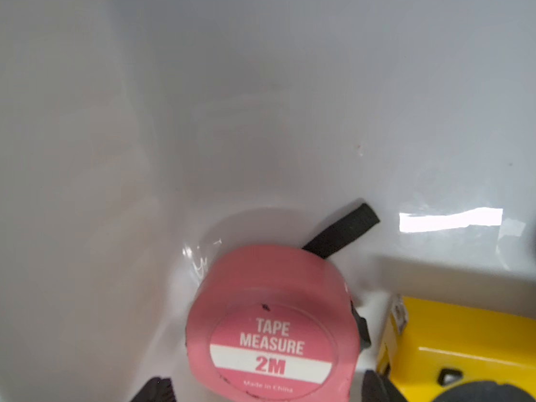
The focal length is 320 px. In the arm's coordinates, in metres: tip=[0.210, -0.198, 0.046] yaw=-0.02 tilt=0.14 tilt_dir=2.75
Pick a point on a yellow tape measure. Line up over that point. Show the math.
Yellow tape measure: at (487, 383)
Where the gripper would land: (274, 357)
Error right in the image ≈ 0.062 m
Error up in the image ≈ 0.004 m
Image right, in the arm's axes = (cos(yaw), sin(yaw)) = (cos(-0.02), sin(-0.02)) = (1.000, -0.020)
Image up, in the arm's axes = (-sin(yaw), cos(yaw)) = (0.020, 1.000)
Move = error right × image right + error up × image up = 0.062 × (1.000, -0.020) + 0.004 × (0.020, 1.000) = (0.062, 0.003) m
New position = tip + move = (0.210, -0.198) + (0.062, 0.003) = (0.272, -0.195) m
Distance to move = √(0.062² + 0.003²) = 0.062 m
Lined up already (within 0.02 m)? 0.062 ≥ 0.02, so no
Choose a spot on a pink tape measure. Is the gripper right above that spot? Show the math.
Pink tape measure: at (269, 332)
Where the gripper would land: (274, 357)
Error right in the image ≈ -0.001 m
Error up in the image ≈ 0.009 m
Image right, in the arm's axes = (cos(yaw), sin(yaw)) = (cos(-0.02), sin(-0.02)) = (1.000, -0.020)
Image up, in the arm's axes = (-sin(yaw), cos(yaw)) = (0.020, 1.000)
Move = error right × image right + error up × image up = -0.001 × (1.000, -0.020) + 0.009 × (0.020, 1.000) = (-0.001, 0.009) m
New position = tip + move = (0.210, -0.198) + (-0.001, 0.009) = (0.209, -0.189) m
Distance to move = √((-0.001)² + 0.009²) = 0.009 m
Lined up (within 0.02 m)? 0.009 < 0.02, so yes
